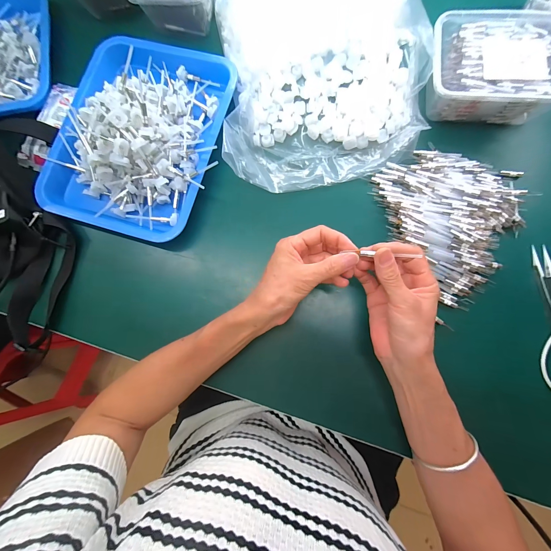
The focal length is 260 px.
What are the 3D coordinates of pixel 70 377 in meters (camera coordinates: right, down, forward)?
(-0.714, 0.355, 0.909)

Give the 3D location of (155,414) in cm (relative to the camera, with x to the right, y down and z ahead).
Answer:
(-13.4, 15.5, 29.2)

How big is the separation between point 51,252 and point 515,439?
2.093 feet

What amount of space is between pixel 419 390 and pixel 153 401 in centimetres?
27.3

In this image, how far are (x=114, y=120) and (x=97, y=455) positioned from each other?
35.1 cm

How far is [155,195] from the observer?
14.06 inches

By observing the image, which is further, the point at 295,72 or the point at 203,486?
the point at 295,72

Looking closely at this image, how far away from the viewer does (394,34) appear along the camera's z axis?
0.380 metres

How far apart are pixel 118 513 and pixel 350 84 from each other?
552mm

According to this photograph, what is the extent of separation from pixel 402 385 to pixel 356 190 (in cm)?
24.8

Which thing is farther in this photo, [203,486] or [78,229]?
[78,229]

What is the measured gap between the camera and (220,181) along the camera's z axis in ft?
1.145

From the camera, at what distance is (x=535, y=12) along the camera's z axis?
0.324 m

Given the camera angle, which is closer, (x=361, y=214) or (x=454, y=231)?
(x=454, y=231)

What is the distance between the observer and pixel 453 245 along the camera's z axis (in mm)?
319

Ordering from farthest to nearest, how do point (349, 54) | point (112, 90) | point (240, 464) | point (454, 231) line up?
point (349, 54) > point (112, 90) > point (454, 231) > point (240, 464)

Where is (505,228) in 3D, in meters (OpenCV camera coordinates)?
(0.291, -0.060, 0.331)

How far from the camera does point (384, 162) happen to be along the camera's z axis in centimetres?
35.7

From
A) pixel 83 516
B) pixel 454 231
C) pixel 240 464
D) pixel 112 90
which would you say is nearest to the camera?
pixel 83 516

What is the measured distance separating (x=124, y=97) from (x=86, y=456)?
41.2 centimetres

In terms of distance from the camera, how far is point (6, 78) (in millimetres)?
393

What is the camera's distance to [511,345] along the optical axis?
31.7 centimetres

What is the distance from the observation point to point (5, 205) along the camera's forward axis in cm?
34.3
